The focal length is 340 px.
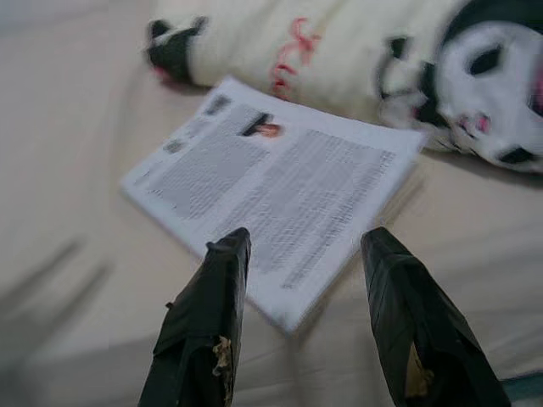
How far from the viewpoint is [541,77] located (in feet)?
0.62

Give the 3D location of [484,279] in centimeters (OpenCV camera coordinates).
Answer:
(12.5, 4.7, 20.0)

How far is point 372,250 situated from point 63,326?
197 mm

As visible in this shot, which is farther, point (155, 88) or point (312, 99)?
point (155, 88)

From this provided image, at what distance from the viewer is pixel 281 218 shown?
220 millimetres

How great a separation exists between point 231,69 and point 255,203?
0.486 feet

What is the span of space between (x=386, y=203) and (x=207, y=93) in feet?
0.75

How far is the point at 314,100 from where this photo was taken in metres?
0.28

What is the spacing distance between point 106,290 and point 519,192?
0.26 m

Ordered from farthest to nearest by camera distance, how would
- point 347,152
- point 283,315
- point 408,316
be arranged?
point 347,152, point 283,315, point 408,316

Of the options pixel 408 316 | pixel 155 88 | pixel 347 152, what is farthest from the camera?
pixel 155 88

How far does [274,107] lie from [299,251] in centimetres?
14.9

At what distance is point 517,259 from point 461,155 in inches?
3.00

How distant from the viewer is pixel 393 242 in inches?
3.81

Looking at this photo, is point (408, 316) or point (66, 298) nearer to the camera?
point (408, 316)

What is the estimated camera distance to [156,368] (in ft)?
0.20

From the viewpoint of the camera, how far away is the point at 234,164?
266 millimetres

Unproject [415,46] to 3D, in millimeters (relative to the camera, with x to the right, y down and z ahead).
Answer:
(96, -101, 227)

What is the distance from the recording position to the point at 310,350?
0.635 feet

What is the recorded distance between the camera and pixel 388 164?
231 millimetres

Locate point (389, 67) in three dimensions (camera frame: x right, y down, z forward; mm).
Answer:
(83, -91, 238)

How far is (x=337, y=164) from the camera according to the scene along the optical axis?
0.24 metres
